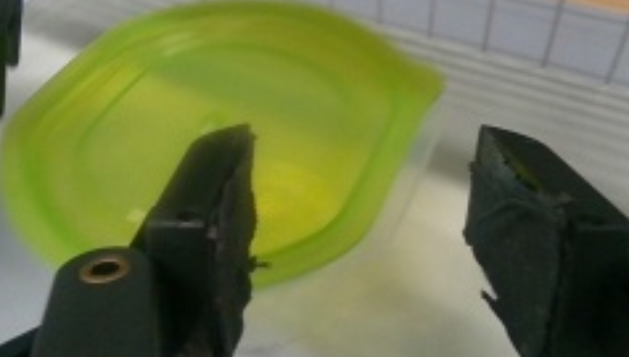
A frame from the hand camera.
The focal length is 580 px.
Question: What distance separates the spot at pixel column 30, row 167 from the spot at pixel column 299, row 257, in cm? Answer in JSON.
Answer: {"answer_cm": 7.9}

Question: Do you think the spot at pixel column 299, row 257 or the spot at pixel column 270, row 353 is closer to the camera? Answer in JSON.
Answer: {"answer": "spot at pixel column 299, row 257"}

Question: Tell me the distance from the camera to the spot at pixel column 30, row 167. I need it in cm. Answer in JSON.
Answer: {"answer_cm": 14.3}

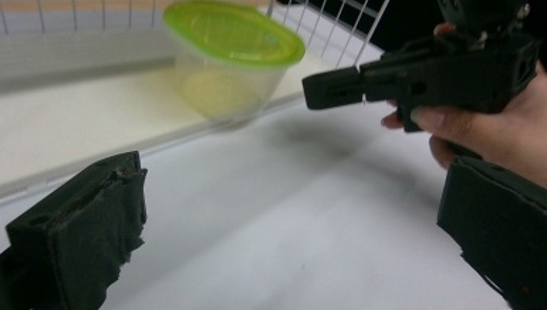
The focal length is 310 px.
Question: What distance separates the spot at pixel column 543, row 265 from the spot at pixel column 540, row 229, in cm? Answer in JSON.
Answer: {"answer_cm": 0.7}

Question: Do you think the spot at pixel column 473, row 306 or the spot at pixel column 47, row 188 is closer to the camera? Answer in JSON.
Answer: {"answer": "spot at pixel column 47, row 188"}

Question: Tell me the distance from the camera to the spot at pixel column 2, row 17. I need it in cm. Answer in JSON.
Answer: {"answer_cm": 25.3}

